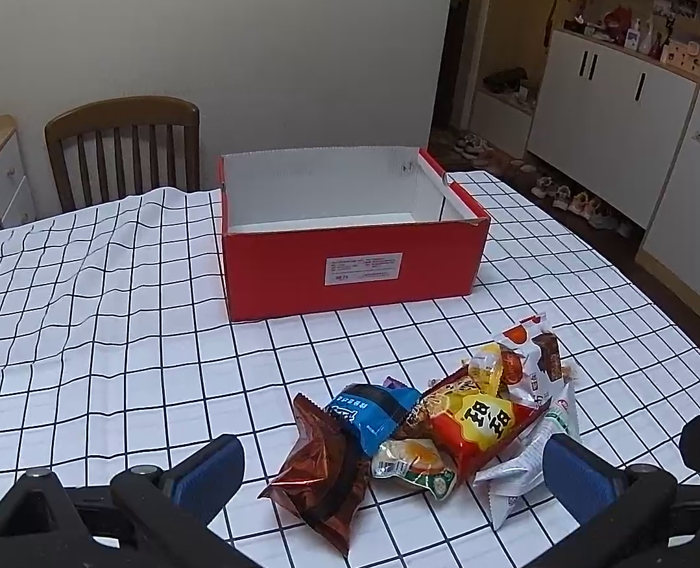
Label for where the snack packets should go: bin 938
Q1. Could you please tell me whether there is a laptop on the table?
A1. No, there isn't.

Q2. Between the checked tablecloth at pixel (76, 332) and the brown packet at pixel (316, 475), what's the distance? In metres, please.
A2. Approx. 0.326 metres

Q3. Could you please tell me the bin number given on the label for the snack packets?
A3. Bin 938

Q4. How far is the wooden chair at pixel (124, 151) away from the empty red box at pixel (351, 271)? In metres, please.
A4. Approx. 1.006 metres

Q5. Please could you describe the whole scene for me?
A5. An open container and a small pile of wrapped snacks sit on a covered table, with two dark gripper jaws reaching in from the bottom of the view. Behind the table are a chair and a plain wall. To the right, there are pale cabinets with shoes on the floor beneath them.

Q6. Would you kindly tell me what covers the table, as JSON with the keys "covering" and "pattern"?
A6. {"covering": "tablecloth", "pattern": "white with a dark grid"}

